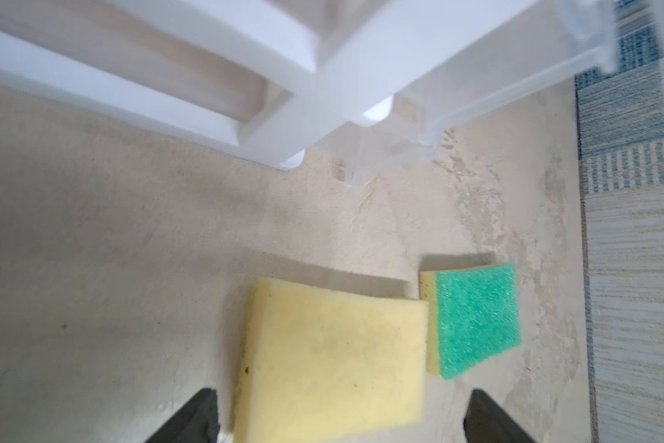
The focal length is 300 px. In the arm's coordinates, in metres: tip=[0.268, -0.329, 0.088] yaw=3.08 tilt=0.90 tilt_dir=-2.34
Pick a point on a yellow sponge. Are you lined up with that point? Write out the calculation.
Yellow sponge: pixel (329, 374)
Going straight down, the gripper lands at: (275, 372)
Error right in the image ≈ 0.030 m
Error up in the image ≈ -0.006 m
Image right, in the arm's axes = (cos(yaw), sin(yaw)) = (cos(3.08), sin(3.08)) = (-0.998, 0.062)
Image up, in the arm's axes = (-sin(yaw), cos(yaw)) = (-0.062, -0.998)
Move = error right × image right + error up × image up = 0.030 × (-0.998, 0.062) + (-0.006) × (-0.062, -0.998) = (-0.030, 0.008) m
New position = tip + move = (0.268, -0.329) + (-0.030, 0.008) = (0.238, -0.321) m
Distance to move = √((-0.030)² + 0.008²) = 0.031 m
Lined up (within 0.02 m)? 0.031 ≥ 0.02, so no
